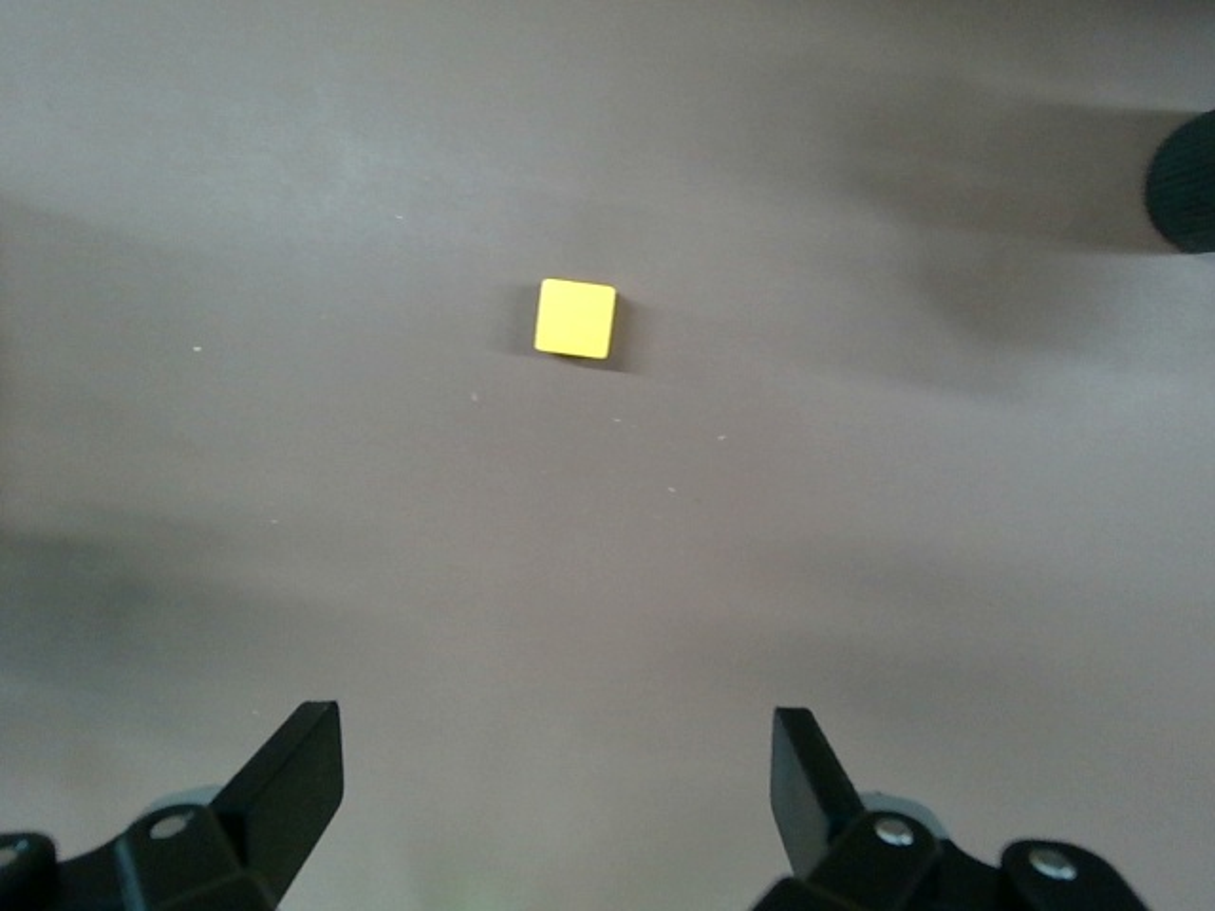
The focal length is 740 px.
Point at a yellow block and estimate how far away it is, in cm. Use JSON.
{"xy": [576, 319], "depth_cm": 51.1}
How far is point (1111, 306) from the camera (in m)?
0.529
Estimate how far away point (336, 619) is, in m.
0.599
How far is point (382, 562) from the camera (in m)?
0.588
